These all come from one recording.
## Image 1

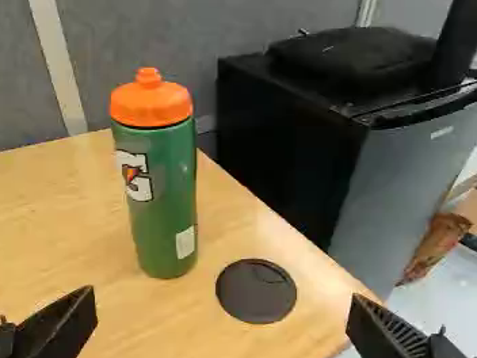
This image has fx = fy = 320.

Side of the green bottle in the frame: left.
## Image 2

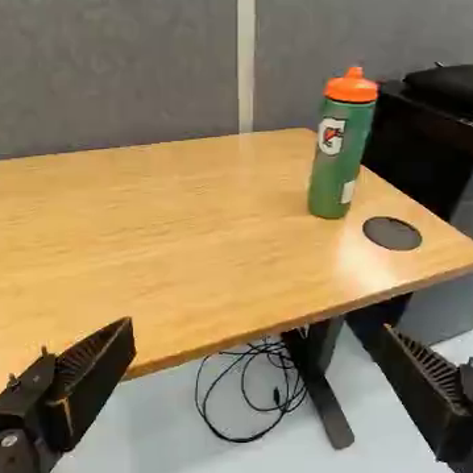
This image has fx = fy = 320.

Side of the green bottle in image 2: right.
